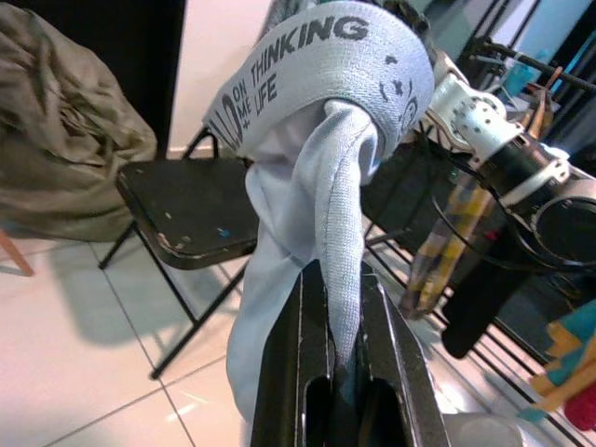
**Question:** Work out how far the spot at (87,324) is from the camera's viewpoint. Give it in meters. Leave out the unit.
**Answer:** 0.953

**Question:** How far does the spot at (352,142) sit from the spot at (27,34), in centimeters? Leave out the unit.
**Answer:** 122.8

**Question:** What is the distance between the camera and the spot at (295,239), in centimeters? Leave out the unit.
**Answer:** 12.4

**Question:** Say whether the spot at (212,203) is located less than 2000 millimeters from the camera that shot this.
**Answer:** Yes

